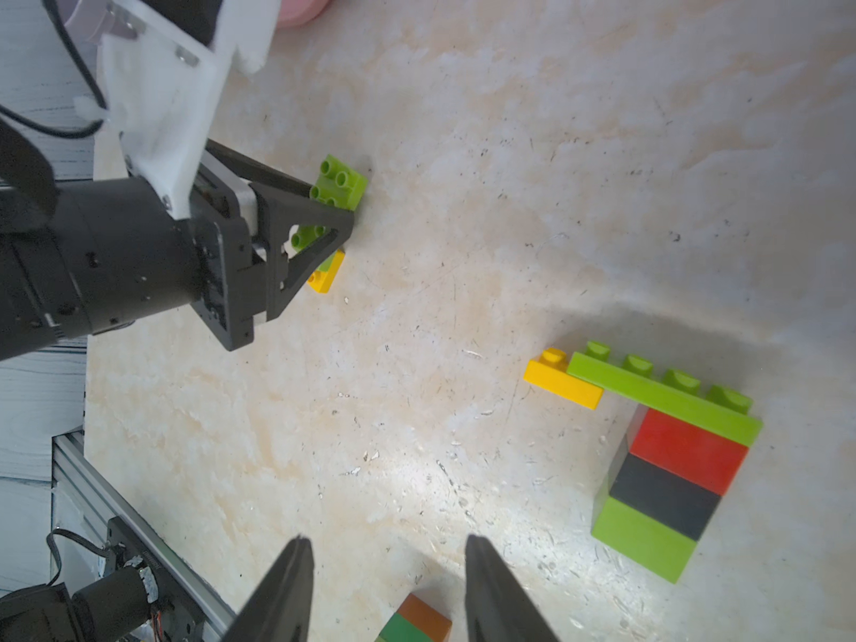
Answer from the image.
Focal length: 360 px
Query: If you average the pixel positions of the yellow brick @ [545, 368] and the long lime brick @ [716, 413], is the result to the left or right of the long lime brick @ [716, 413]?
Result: left
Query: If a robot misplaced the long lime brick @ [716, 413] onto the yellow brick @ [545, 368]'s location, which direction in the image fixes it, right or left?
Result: right
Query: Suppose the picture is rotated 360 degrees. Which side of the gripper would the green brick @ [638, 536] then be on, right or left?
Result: right
